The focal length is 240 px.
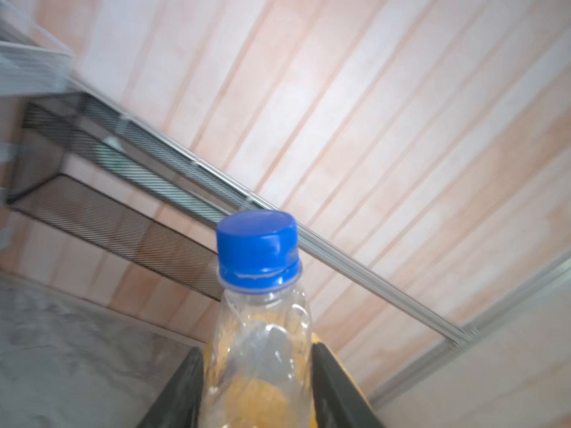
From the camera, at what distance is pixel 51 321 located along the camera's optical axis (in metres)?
0.395

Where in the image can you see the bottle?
(259, 344)

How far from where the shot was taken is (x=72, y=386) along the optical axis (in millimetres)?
353

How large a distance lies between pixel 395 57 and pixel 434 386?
0.870 meters

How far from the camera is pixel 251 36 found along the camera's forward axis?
1.189 feet

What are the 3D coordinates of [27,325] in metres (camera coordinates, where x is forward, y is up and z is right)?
(0.366, -0.184, -0.457)

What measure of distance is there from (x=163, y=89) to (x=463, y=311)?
923mm

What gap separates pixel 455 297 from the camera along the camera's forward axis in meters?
0.726

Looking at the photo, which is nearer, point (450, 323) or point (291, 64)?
point (291, 64)

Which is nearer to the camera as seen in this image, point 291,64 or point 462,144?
point 291,64

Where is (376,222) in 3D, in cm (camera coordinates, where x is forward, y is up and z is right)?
(57.1, -1.8, 20.1)

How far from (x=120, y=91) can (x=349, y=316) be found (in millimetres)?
707

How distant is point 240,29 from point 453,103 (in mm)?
402

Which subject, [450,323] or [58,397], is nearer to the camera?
[58,397]

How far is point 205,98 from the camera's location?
0.381 metres

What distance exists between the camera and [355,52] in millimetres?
411

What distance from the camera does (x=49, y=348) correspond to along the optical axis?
1.200 feet

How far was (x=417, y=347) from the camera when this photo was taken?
0.804 meters
